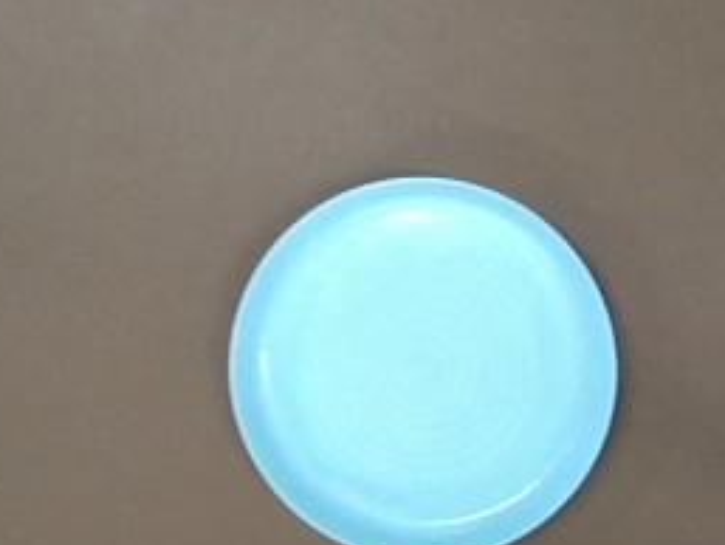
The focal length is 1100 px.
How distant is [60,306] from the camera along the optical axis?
56.4 centimetres

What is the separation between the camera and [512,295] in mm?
522

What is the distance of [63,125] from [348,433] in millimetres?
209

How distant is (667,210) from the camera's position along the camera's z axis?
0.518m

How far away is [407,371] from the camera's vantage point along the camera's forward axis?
1.746 ft

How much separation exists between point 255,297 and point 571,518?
0.189m

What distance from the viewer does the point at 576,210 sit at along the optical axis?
52.4 centimetres

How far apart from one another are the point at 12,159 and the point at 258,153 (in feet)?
0.413

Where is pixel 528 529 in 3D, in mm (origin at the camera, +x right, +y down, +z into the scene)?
(80, 124, 517)

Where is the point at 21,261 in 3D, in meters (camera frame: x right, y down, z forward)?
(-0.173, -0.005, 0.566)

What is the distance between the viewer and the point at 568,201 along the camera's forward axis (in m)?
0.524

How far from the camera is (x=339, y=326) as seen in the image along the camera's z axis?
0.535m

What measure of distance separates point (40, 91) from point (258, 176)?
11.7 centimetres

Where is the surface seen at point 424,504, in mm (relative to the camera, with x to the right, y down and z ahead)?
(31, 115, 535)

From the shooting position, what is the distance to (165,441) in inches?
22.00

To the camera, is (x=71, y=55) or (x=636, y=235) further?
(x=71, y=55)

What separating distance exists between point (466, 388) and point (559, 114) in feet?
0.452

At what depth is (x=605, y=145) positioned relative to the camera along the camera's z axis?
0.521 m

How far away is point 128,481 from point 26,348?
0.085m
